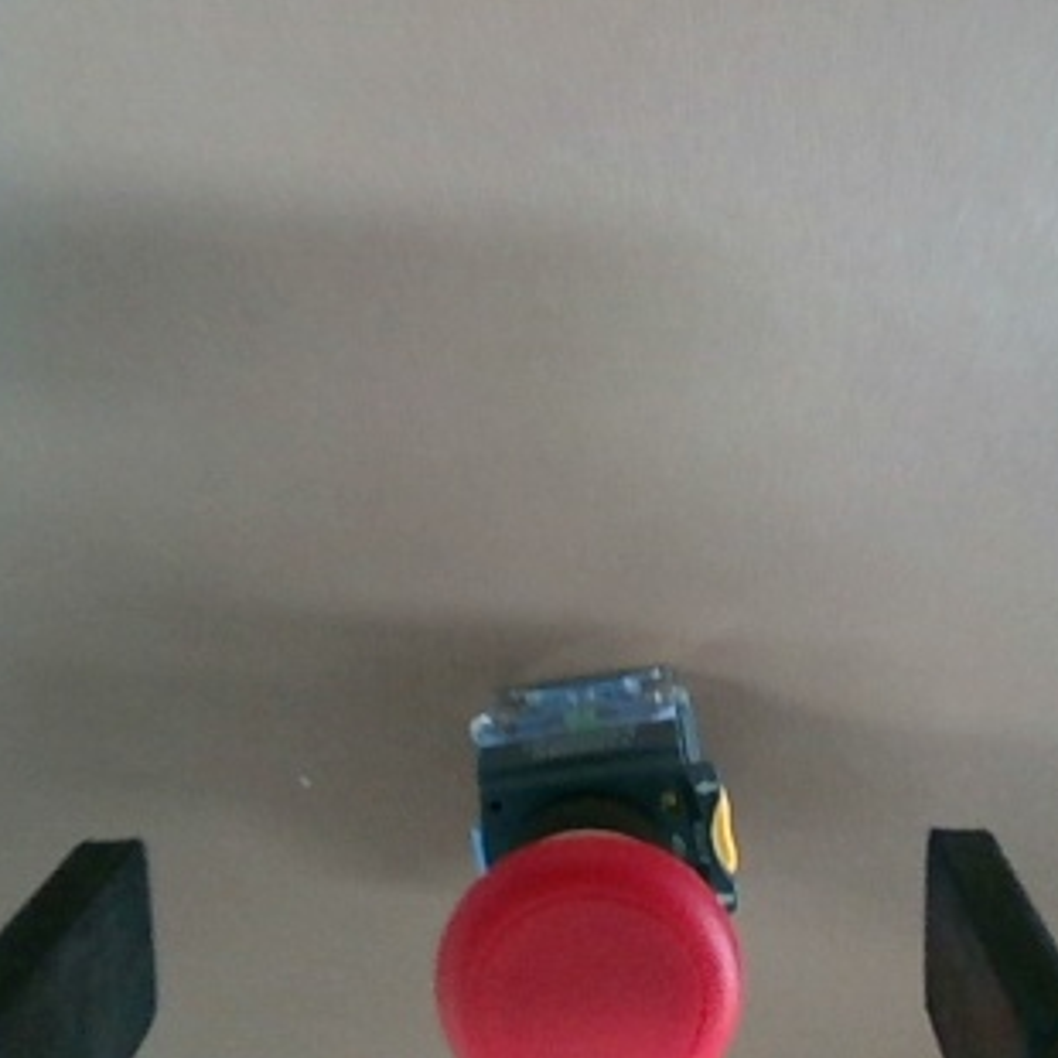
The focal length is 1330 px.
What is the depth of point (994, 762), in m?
0.245
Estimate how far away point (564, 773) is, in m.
0.202
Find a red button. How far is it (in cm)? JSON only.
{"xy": [592, 950], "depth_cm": 17.0}
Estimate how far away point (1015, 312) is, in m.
0.234
